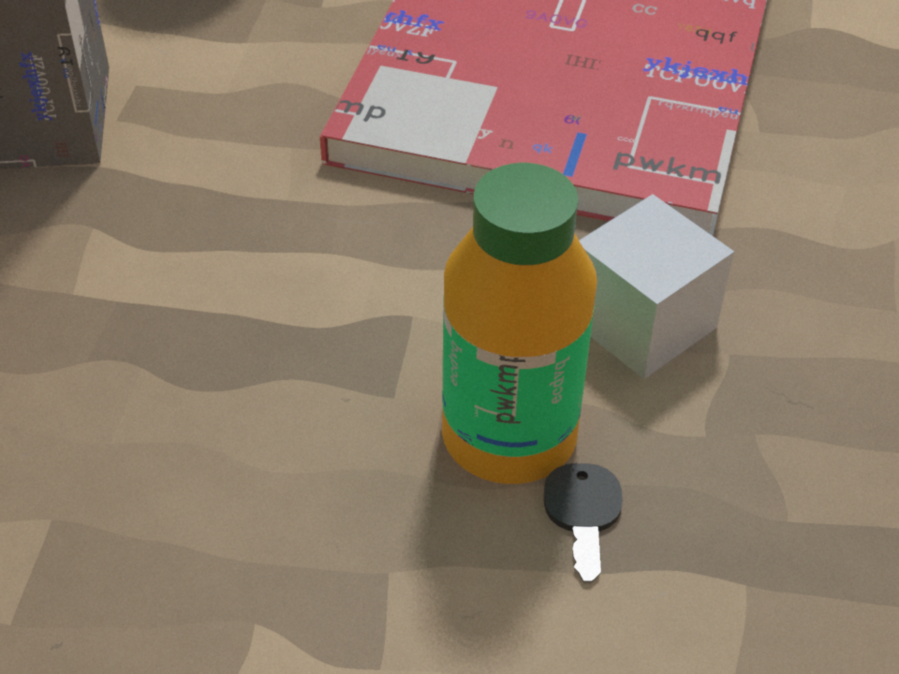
How far from the camera would you say the cube located at 655,285 is? A rough figure will do. Reply in plain English.

It's 0.48m away.

If you stretched a string from the bottle located at 517,328 straight to the cube located at 655,285, how long would it be? A rough figure will do. Reply in plain English.

~0.08m

How much distance separates the camera from the bottle located at 517,328? A rough figure will do. Reply in plain English.

0.41m, roughly.

Is it point 210,136 or point 81,461 that's closer to the camera? Reply in plain English.

Point 81,461, it seems.

farther from camera: point 9,284 than the key located at 583,509?

Yes

Looking at this photo, would you say point 740,11 is nearer to the camera than point 138,445?

No

For the log: distance between the key located at 583,509 and point 501,153? A rough figure will do. Reply in plain English.

Close to 0.16m.

Could you estimate how far point 501,153 is from the camera? A rough figure will do. Reply in plain English.

About 0.56m.

